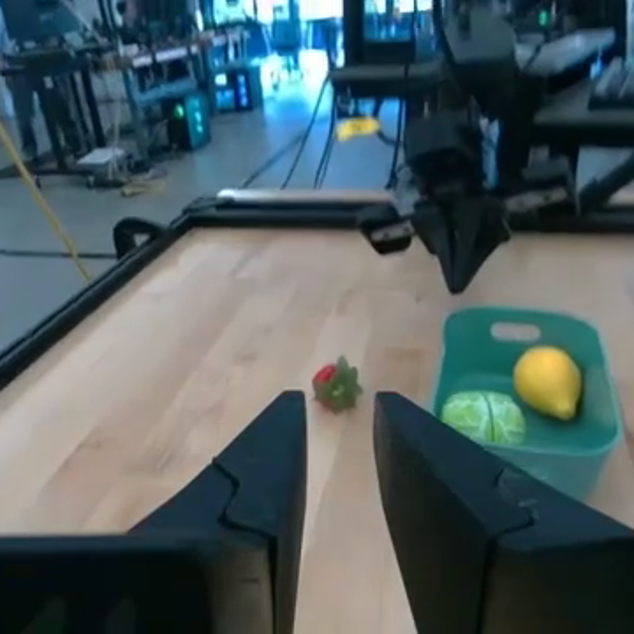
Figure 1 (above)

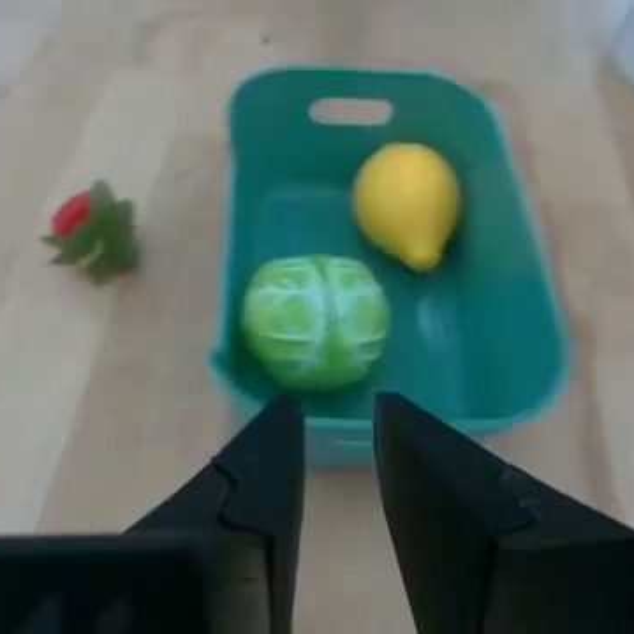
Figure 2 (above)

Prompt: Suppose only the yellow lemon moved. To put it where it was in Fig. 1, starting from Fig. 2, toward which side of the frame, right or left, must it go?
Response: right

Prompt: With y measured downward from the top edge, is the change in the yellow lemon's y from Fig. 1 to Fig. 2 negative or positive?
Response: negative

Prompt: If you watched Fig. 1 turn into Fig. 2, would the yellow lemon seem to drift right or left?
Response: left

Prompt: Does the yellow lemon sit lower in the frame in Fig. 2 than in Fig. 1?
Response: no

